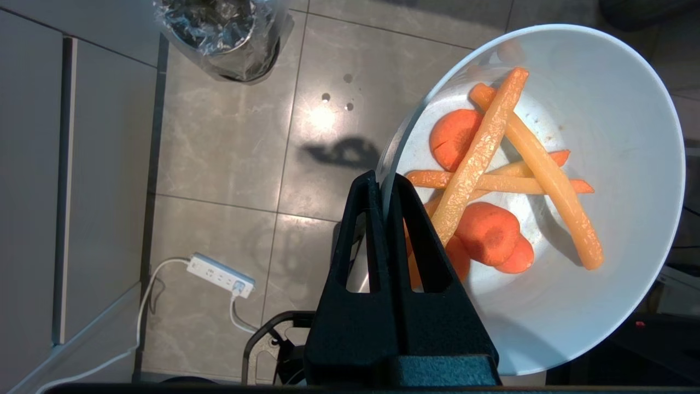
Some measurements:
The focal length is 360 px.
Q1. distance camera point [322, 66]
(Unit: cm) A rough figure will do.
A1. It's 104 centimeters away.

Q2. How far is the dish seen at [601, 219] away from the scraps seen at [492, 191], in cm? A rough figure will do.
A2. 5 centimeters or so.

Q3. Which is the closer of the two, point [47, 310] or the dish seen at [601, 219]?
A3. I'd say the dish seen at [601, 219].

Q4. Distance of the scraps seen at [492, 191] from camera < 7 centimeters? True or false?
A4. false

Q5. Depth of point [270, 163] from the viewer, in cm? A rough figure will do.
A5. The depth is 108 centimeters.

